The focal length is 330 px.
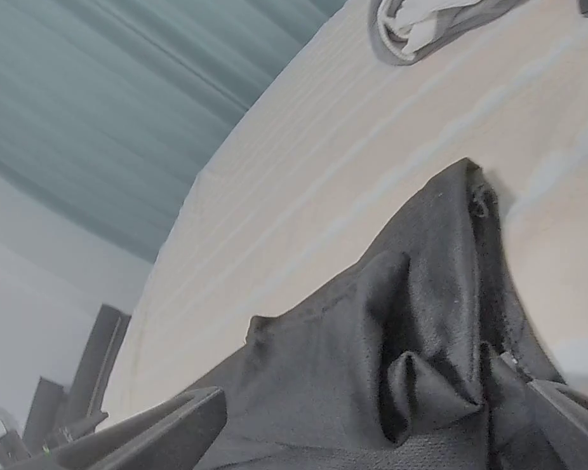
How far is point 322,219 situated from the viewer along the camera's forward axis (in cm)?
27.8

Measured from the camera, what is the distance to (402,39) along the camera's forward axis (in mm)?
276

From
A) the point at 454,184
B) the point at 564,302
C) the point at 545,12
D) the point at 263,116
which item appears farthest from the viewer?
the point at 263,116

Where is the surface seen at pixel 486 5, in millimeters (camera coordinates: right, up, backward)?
(141, 181, -192)

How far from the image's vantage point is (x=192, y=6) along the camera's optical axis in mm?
1275

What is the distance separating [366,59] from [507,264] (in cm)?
38.3

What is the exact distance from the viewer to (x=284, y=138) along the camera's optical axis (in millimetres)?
540

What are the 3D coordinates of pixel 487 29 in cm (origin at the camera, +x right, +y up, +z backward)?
(14.8, 16.8, -20.6)

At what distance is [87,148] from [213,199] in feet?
4.73

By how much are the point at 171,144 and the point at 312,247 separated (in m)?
1.72

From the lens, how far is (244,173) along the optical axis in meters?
0.67

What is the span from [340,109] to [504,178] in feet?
0.90

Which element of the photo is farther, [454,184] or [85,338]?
[85,338]

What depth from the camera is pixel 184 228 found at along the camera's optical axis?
3.465ft

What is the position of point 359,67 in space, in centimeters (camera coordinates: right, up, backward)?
(8.2, 22.8, -41.0)

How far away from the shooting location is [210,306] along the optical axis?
0.43 meters

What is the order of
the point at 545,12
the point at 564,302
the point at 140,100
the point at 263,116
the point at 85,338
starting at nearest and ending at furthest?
the point at 564,302 < the point at 545,12 < the point at 263,116 < the point at 140,100 < the point at 85,338

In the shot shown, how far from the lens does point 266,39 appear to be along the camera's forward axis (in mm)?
1365

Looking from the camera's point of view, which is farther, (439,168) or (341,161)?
(341,161)

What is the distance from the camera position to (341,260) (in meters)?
0.22

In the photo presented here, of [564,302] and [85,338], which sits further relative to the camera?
[85,338]

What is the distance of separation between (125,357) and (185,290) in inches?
20.08

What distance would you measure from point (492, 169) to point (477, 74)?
9.5cm
